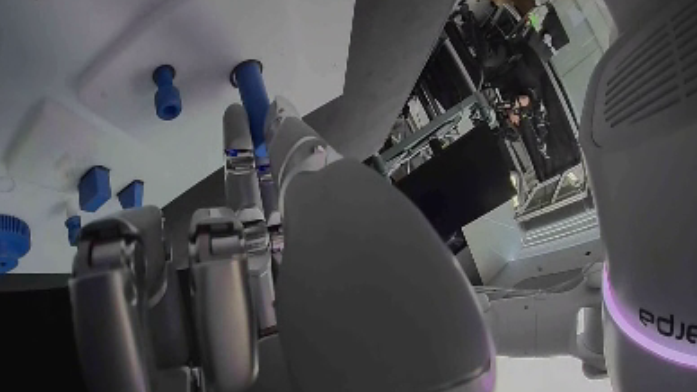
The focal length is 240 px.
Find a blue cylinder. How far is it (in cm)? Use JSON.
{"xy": [167, 99], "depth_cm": 9.7}
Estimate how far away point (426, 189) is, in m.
1.283
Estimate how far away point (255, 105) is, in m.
0.132
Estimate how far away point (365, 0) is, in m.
0.155
